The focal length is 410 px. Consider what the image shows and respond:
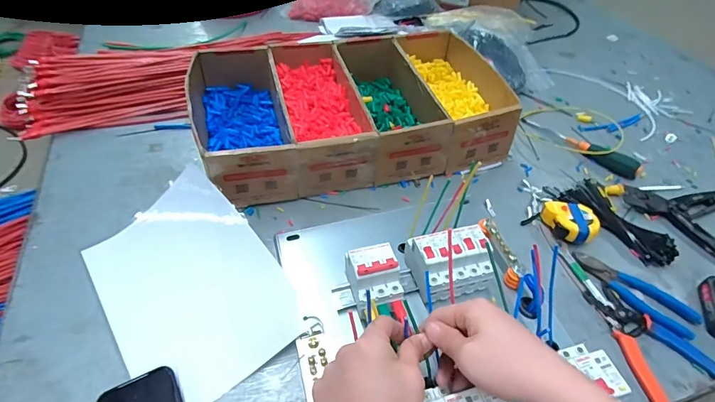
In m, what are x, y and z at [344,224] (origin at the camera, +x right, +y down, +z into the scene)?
(-0.021, 0.037, 0.639)

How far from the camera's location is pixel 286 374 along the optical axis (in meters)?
0.480

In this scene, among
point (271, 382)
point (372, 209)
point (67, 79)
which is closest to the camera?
point (271, 382)

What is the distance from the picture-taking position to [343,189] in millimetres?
696

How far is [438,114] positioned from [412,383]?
1.547 ft

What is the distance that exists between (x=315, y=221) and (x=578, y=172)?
19.53 inches

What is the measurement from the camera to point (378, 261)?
1.616ft

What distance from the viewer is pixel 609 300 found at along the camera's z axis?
564 millimetres

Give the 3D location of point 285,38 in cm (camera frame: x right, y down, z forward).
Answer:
(-18.7, -42.1, 106.2)

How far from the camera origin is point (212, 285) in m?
0.553

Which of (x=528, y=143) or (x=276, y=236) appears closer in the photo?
(x=276, y=236)

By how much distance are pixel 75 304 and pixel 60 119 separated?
1.386ft

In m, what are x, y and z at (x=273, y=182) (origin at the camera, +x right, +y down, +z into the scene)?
(-0.130, -0.029, 0.636)

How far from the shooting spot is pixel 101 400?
43.5cm

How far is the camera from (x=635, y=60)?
1.119 m

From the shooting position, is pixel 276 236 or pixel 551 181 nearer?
pixel 276 236

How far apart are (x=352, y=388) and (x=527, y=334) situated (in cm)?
15.8

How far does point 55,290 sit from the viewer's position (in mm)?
541

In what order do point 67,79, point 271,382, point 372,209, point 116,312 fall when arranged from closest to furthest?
point 271,382 → point 116,312 → point 372,209 → point 67,79

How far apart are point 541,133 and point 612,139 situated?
0.480 feet

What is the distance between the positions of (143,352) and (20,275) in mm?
223

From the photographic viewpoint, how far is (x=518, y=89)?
0.947 metres
